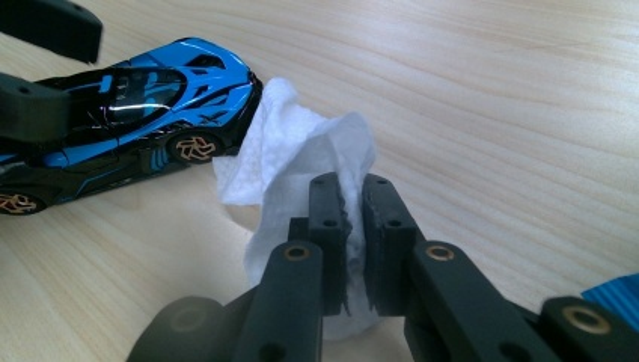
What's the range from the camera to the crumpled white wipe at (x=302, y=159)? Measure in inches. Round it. Depth: 4 inches.
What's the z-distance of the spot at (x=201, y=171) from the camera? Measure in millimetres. The spot at (x=201, y=171) sits about 154 millimetres away.
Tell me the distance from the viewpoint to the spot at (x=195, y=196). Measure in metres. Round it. Somewhere near 0.15 metres.
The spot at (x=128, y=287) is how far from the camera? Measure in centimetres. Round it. Roughly 13 centimetres.
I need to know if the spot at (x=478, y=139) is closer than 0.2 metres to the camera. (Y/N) Y
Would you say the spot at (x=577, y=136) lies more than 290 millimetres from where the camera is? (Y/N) N
